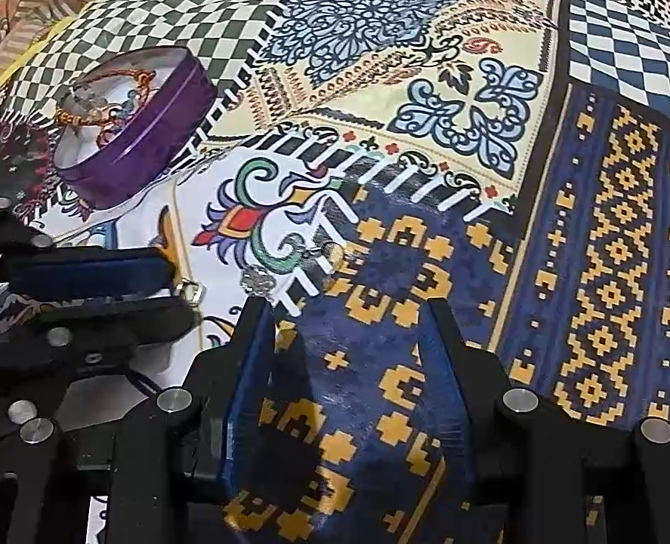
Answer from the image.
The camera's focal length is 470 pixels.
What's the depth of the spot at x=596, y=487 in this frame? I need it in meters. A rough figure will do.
Around 0.07 m
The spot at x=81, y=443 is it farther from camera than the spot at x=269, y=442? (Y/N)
N
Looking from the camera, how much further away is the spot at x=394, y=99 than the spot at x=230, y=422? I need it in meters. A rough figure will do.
Around 0.10 m
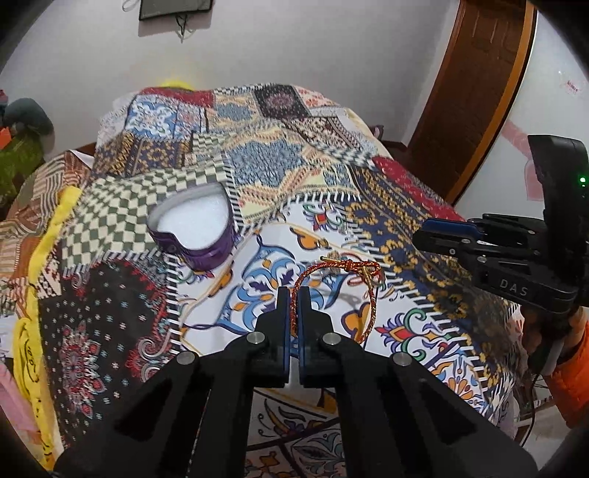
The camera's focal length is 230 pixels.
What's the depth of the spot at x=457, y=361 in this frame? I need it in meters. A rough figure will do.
Around 0.11 m
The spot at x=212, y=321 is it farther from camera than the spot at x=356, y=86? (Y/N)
N
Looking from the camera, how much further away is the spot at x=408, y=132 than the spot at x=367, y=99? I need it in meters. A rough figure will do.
Around 0.39 m
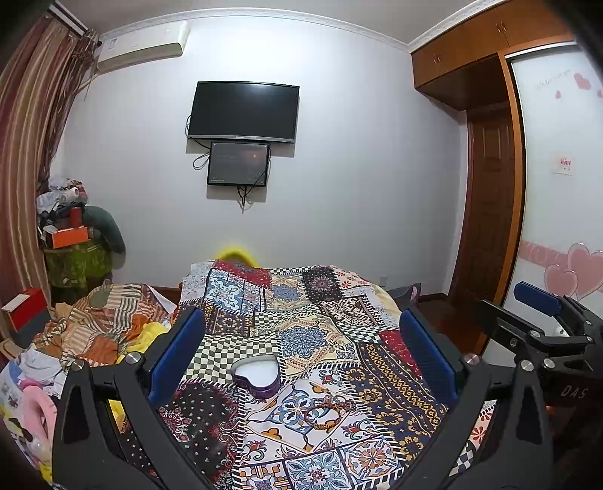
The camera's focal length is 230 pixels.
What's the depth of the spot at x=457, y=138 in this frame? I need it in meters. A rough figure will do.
Around 1.78 m
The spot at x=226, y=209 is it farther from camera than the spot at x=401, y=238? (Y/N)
N
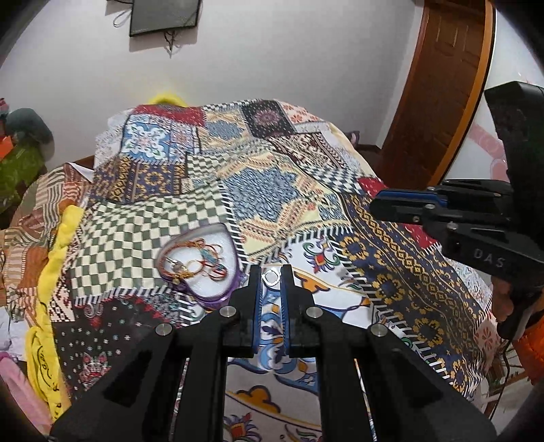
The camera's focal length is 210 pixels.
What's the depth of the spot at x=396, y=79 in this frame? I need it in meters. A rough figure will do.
Around 1.45 m
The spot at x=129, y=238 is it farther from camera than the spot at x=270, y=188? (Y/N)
N
